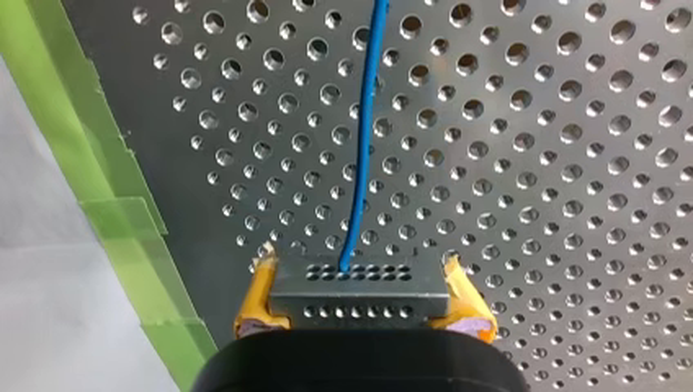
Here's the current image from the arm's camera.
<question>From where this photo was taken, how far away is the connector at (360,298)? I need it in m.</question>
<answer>0.111 m</answer>
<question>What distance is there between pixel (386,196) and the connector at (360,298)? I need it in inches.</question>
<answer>5.5 in</answer>
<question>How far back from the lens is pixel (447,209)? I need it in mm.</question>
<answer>247 mm</answer>
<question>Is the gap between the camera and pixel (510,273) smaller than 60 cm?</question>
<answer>yes</answer>
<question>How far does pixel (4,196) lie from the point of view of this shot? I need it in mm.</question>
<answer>276 mm</answer>
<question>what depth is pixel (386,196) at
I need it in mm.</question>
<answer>247 mm</answer>
